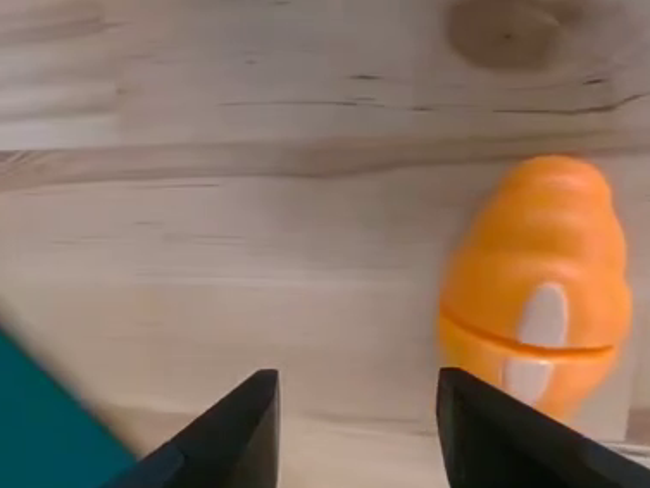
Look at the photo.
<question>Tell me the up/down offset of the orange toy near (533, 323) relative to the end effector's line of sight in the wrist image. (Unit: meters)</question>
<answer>0.009 metres up</answer>
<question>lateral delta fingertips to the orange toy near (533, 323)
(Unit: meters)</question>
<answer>0.036 metres right</answer>
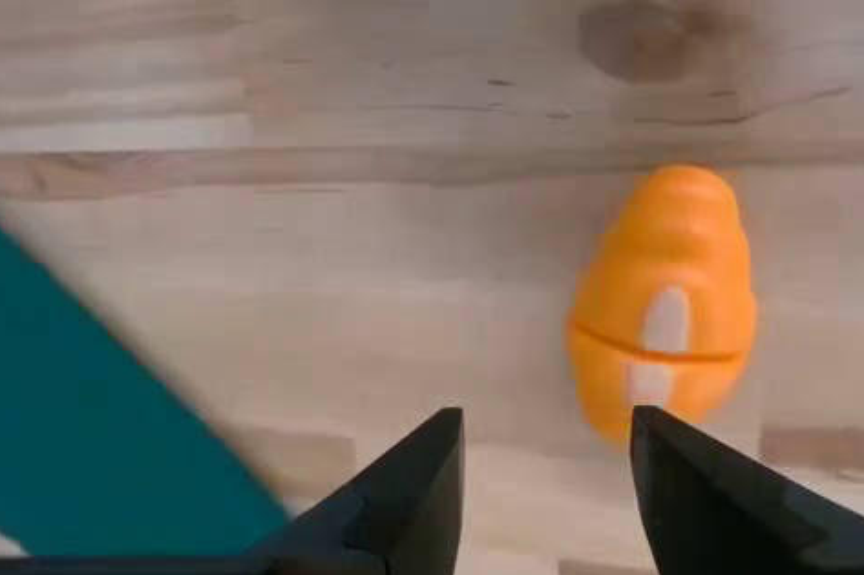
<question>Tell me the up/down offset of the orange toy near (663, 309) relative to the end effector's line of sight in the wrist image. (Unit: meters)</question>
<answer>0.016 metres up</answer>
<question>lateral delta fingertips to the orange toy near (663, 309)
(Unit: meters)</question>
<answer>0.024 metres right</answer>
